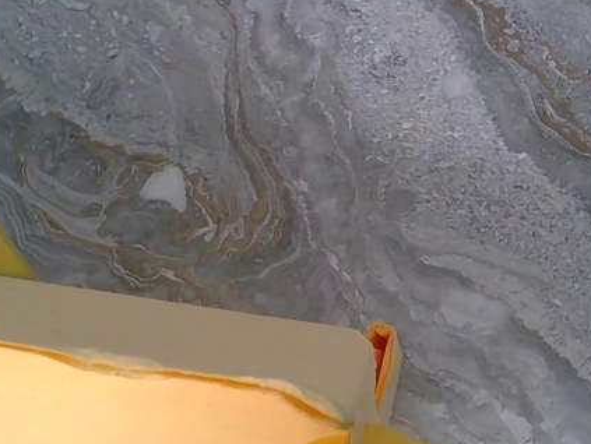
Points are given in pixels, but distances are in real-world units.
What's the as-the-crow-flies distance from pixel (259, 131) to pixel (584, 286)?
approximately 14.2 cm
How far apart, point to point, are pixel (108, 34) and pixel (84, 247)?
approximately 10.0 cm
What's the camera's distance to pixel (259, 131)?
approximately 23.3 cm
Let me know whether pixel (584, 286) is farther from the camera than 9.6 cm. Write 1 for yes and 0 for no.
1
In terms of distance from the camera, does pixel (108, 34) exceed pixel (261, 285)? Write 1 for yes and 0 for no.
1
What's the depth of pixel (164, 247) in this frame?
approximately 22.8 cm
